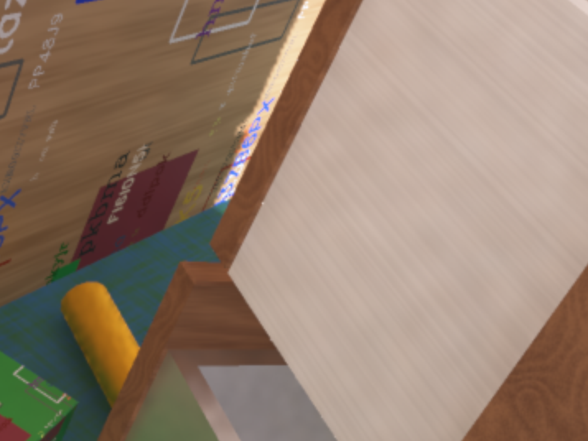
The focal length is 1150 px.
The z-distance from the camera to point (429,425) is 28.8 centimeters.
Measured from the camera, point (330,315) is 32.0 centimeters away.
In this photo, of point (442,252) and point (135,101), the one closer to the camera is point (442,252).
Measured from the camera, point (513,40) is 27.5 centimeters away.
From the lens, point (345,76) is about 32.2 centimeters away.
